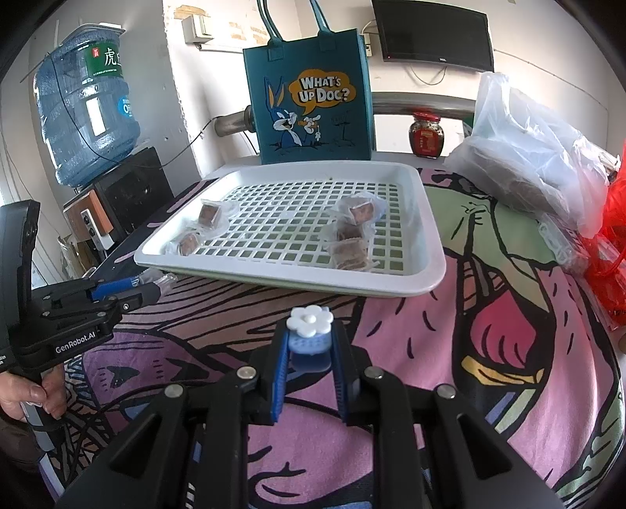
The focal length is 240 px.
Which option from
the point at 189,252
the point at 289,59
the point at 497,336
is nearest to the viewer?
the point at 497,336

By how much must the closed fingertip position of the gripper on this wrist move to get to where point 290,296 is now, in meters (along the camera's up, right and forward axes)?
(0.010, -0.017, 0.068)

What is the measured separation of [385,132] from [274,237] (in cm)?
141.6

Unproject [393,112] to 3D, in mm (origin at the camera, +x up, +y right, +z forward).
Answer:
(357, 197, 460)

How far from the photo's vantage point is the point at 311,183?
13.82 inches

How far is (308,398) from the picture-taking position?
0.424ft

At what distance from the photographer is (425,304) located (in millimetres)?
169

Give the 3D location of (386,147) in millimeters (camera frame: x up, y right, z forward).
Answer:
(754, 488, 1358)

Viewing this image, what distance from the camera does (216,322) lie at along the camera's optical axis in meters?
0.185

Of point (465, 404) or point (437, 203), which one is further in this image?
point (437, 203)

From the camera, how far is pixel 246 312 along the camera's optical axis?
0.190m

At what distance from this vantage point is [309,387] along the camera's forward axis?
135 mm

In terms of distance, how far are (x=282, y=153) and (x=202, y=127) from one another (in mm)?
251

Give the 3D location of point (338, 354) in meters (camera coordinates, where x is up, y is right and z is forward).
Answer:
(-0.035, 0.011, 0.087)

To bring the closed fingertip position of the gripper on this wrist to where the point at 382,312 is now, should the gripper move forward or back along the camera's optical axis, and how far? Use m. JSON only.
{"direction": "forward", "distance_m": 0.042}

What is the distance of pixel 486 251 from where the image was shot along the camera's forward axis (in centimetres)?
19.7

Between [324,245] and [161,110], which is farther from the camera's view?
[161,110]

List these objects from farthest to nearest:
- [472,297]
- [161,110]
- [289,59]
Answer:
[161,110] > [289,59] > [472,297]

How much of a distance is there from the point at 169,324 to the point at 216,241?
0.111m

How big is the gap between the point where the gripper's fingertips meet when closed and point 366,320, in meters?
0.056

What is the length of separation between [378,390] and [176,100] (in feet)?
2.165

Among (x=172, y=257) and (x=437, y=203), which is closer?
(x=172, y=257)

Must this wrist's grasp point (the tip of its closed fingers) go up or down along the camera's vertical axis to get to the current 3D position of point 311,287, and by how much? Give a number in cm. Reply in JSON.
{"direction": "up", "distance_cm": 2.1}

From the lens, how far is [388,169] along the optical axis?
1.036 feet

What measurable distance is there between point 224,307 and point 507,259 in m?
0.278

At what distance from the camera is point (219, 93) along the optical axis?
0.539 m

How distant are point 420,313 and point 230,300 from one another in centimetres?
15.8
